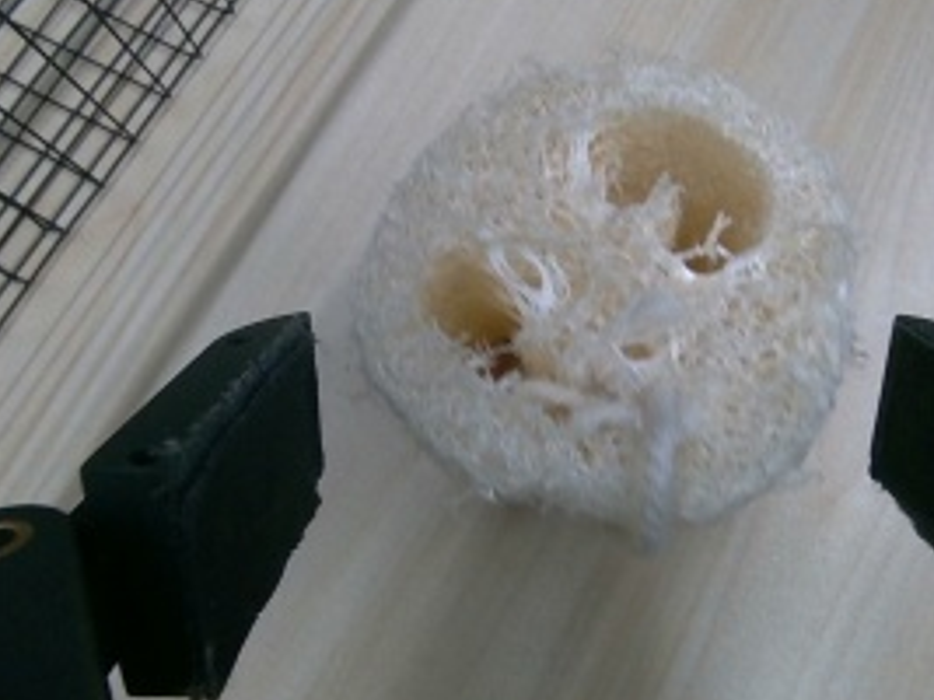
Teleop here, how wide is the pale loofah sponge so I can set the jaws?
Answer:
5.9 centimetres.
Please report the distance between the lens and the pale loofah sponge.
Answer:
8.9 centimetres.
